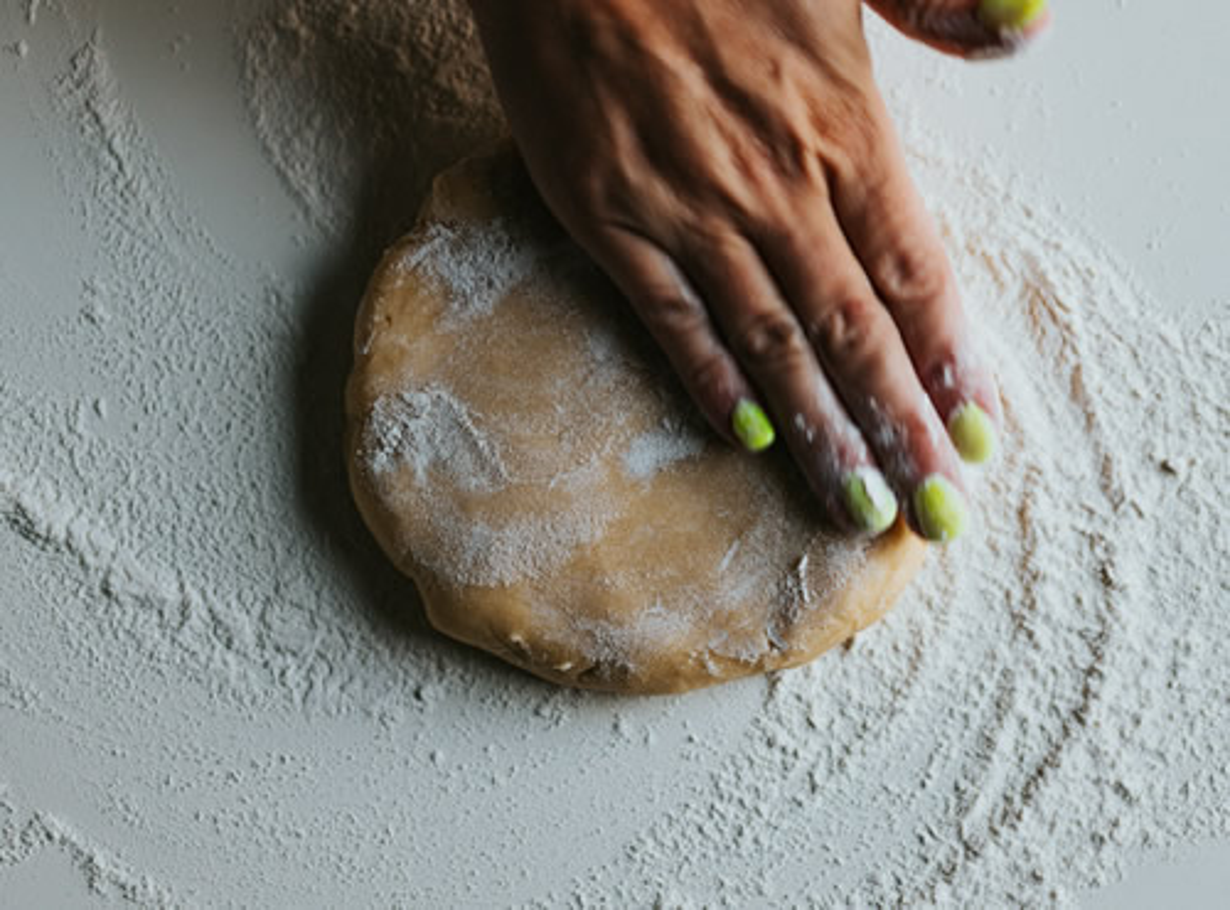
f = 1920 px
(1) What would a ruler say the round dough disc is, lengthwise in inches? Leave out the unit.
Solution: 6.1
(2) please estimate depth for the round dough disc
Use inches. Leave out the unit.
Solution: 20.6
